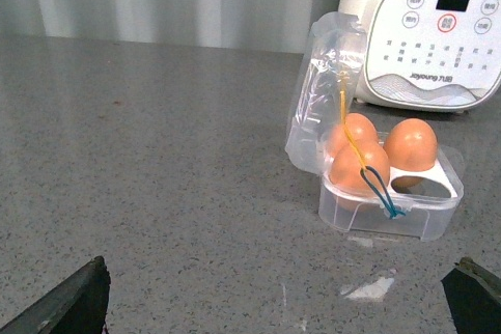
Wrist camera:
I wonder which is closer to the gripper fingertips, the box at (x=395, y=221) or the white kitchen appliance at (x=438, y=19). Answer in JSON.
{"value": "box"}
